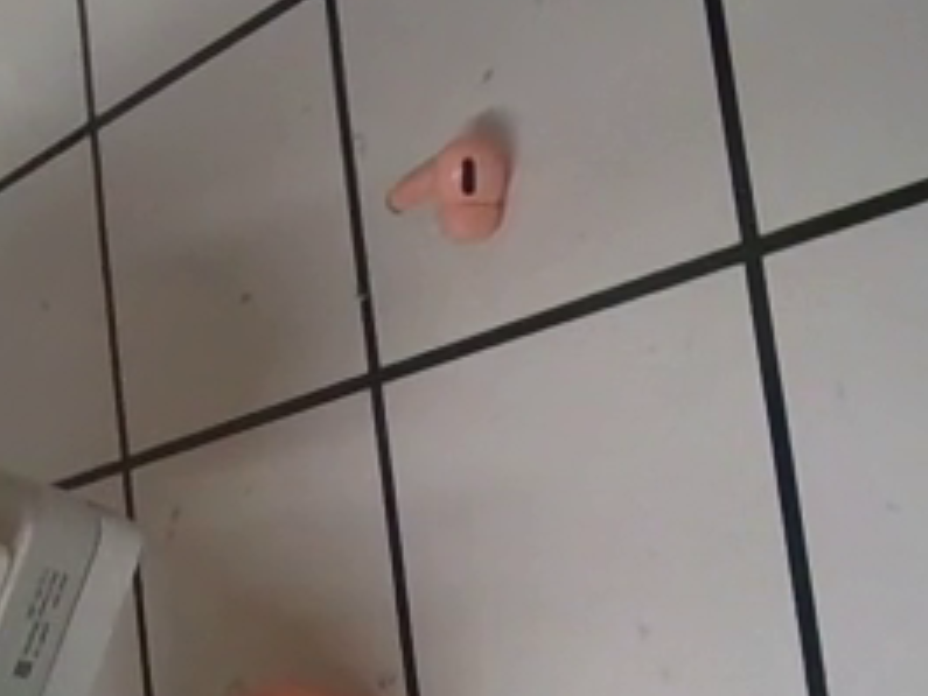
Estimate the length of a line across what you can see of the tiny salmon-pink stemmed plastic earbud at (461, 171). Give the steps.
Physical size ≈ 2.0 cm
Opposite edges: (438, 221), (478, 135)
Apparent size = √((478 − 438)² + (221 − 135)²) = 95 px
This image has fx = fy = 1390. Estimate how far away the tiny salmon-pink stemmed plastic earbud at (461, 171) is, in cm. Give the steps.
Distance from the camera = focal length × physical size / apparent size = 1390 × 2.0 / 95 = 29.3 cm
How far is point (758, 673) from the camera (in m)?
0.26
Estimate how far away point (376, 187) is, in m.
0.32
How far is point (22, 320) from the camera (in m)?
0.43
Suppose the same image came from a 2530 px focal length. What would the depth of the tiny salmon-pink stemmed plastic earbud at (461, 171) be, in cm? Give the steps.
Distance from the camera = focal length × physical size / apparent size = 2530 × 2.0 / 95 = 53.3 cm
